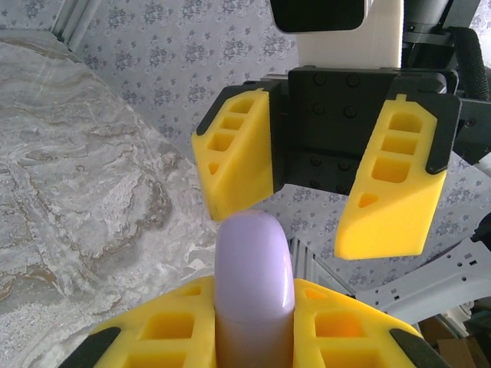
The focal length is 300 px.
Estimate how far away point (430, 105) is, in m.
0.11
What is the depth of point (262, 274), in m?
0.07
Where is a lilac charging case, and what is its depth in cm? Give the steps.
Pixel: (253, 267)
Edge pixels: (214, 289), (294, 289)
Apparent span = 294 − 214 = 80 px
Real span ≈ 1.9 cm
Depth = focal length × real span / apparent span = 300 × 1.9 / 80 = 7.1 cm
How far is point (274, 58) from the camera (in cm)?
62.5
